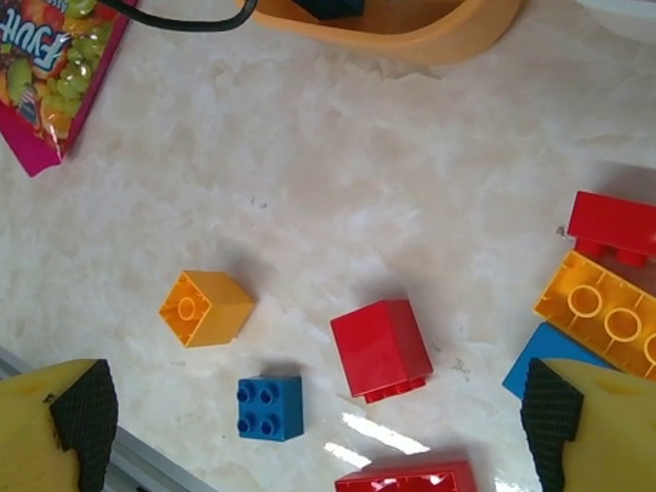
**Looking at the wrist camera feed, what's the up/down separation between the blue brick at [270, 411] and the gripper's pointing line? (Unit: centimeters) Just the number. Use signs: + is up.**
-17.7

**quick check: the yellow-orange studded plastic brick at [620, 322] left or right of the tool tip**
right

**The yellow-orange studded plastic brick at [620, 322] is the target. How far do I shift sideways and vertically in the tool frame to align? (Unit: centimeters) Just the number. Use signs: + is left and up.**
[-12.2, -7.8]

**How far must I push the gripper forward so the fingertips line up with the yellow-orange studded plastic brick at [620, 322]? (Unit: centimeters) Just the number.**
10.7

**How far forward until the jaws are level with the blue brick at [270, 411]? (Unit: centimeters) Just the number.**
15.1

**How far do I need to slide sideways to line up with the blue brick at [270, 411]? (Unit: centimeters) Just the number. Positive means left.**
+2.6

